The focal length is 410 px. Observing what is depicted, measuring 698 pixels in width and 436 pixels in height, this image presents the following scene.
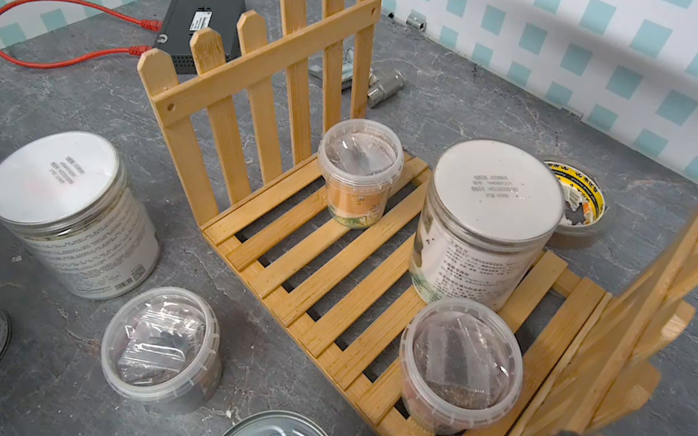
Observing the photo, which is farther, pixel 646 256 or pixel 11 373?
pixel 646 256

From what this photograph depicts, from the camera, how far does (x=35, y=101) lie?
1.614ft

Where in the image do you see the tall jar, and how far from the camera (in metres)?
(492, 218), 0.258 metres

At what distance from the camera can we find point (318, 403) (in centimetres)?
30.1

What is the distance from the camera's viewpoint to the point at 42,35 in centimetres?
58.1

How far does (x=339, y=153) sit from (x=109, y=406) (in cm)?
24.7

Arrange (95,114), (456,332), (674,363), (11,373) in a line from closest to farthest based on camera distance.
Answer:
1. (456,332)
2. (11,373)
3. (674,363)
4. (95,114)

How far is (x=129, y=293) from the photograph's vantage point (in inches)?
13.67

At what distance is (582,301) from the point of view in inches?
13.45

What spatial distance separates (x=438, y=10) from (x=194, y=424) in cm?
59.9

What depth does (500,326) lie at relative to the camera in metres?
0.250

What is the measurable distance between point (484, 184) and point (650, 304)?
11.3 cm

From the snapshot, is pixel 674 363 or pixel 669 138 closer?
pixel 674 363

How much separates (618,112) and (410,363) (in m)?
0.465

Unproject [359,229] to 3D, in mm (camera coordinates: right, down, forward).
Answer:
(9, 10, 377)

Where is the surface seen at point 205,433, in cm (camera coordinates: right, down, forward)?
(-10.1, 14.2, 28.5)

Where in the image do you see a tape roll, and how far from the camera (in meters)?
[576,196], 0.427 meters

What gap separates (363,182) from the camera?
1.055 feet

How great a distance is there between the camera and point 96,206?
28.3cm
